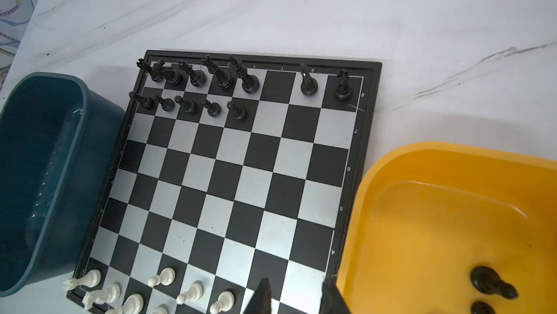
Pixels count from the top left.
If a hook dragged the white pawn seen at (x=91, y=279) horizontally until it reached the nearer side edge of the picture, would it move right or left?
left
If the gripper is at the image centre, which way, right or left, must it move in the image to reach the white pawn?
left
